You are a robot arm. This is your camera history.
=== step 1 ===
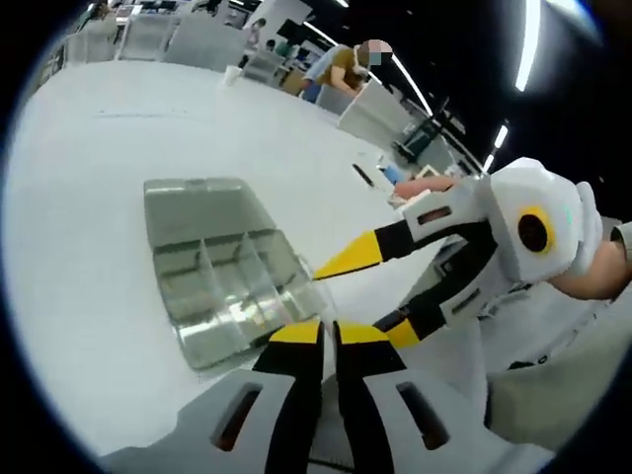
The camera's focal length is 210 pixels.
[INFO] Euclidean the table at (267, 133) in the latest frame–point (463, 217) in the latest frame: 55.0 cm.
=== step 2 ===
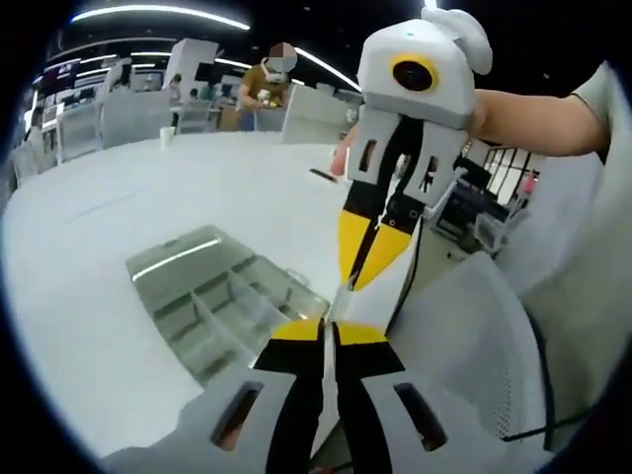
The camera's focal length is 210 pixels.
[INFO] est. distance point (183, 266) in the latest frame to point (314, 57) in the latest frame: 526.4 cm.
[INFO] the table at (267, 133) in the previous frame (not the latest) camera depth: 53.0 cm.
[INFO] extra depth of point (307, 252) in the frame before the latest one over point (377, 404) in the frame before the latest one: 29.6 cm.
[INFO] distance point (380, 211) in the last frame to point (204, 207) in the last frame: 38.8 cm.
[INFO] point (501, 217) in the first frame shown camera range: 9.4 cm.
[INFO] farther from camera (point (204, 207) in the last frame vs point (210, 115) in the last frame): Point (210, 115) in the last frame.
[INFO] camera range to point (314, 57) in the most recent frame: 363.3 cm.
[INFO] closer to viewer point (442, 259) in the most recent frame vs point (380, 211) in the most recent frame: Point (380, 211) in the most recent frame.
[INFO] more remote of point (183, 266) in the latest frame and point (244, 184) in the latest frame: Point (244, 184) in the latest frame.
